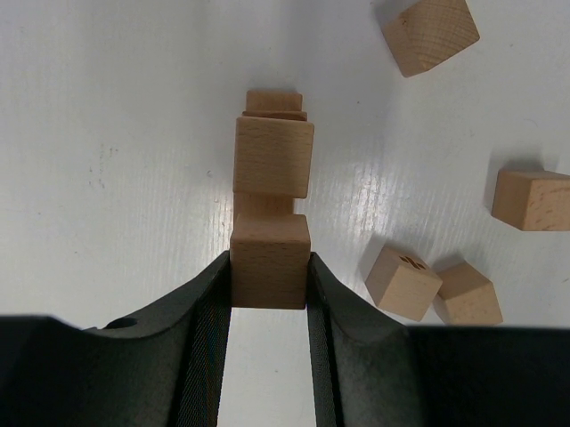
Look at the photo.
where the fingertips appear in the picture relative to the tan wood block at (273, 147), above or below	below
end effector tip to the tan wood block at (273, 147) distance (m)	0.047
